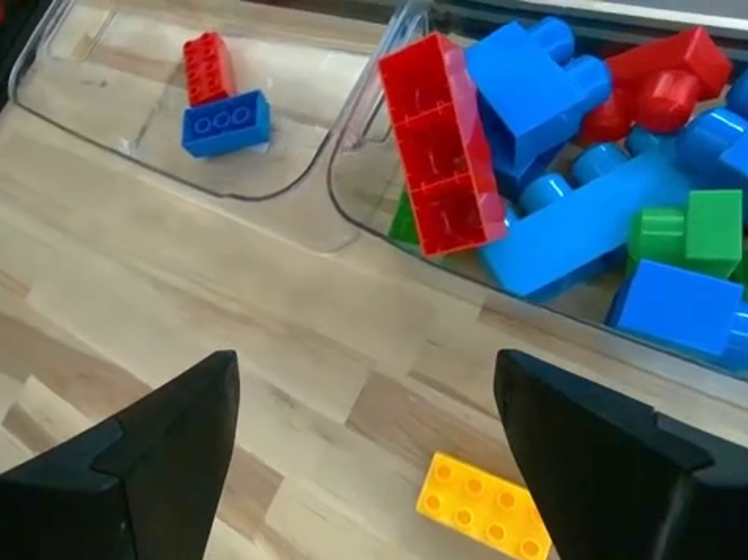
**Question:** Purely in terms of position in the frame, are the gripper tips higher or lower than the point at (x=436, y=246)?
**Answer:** The gripper tips are lower in the frame.

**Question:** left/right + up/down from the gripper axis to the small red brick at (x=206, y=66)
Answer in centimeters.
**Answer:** It's 10.4 cm left and 7.5 cm up in the gripper's frame.

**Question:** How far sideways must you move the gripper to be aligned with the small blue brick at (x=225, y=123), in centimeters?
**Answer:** Best guess: 8.4 cm left.

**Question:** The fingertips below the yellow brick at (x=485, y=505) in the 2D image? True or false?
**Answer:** False.

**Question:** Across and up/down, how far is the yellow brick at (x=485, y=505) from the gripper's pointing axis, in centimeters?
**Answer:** The in-plane displacement from the gripper axis to the yellow brick at (x=485, y=505) amounts to 7.0 cm right and 13.9 cm down.

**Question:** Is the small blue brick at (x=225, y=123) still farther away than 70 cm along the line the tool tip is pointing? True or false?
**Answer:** false

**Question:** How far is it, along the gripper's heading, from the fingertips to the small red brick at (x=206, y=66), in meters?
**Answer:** Around 0.337 m to go.

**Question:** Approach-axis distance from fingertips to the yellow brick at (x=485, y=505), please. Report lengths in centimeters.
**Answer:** About 10.5 cm, forward only.

